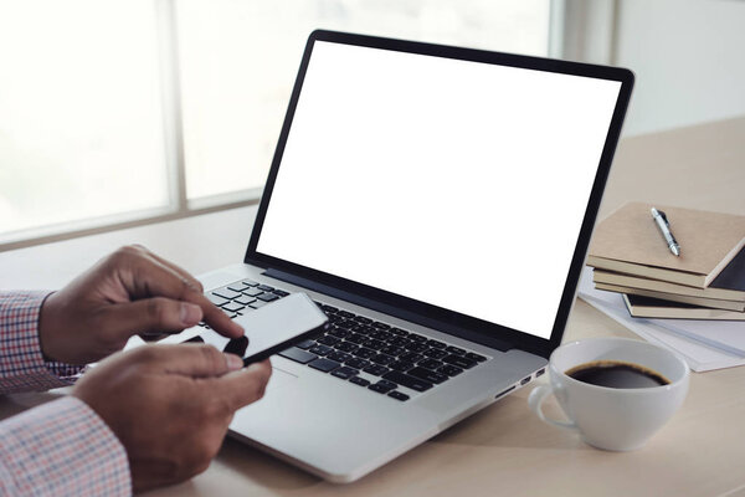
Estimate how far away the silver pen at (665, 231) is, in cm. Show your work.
Edge pixels: (654, 207), (678, 256)
Actual span across the line of sight: about 6.7 cm
Span in pixels = sqrt((678 - 654)^2 + (256 - 207)^2) = 55 px
Focal length: about 850 px
Distance from the camera = focal length * actual span / span in pixels = 850 * 6.7 / 55 = 103.5 cm
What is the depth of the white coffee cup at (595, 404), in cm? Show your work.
Edge pixels: (529, 395), (687, 394)
Actual span across the line of sight: about 12.8 cm
Span in pixels = sqrt((687 - 529)^2 + (395 - 394)^2) = 158 px
Distance from the camera = focal length * actual span / span in pixels = 850 * 12.8 / 158 = 68.9 cm
